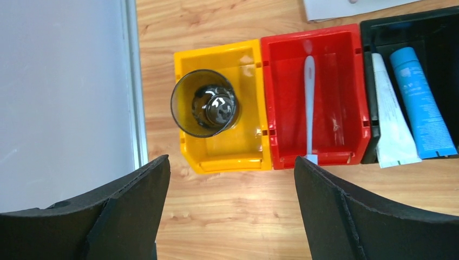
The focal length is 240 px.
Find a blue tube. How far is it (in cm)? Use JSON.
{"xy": [431, 134], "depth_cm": 29.0}
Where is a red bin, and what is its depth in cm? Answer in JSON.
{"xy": [341, 135], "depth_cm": 35.3}
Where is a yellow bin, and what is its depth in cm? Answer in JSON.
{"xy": [235, 151], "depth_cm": 38.8}
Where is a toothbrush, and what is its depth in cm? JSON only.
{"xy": [309, 64], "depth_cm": 35.1}
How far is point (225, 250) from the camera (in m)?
0.391
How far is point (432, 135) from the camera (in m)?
0.289
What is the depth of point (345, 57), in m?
0.315
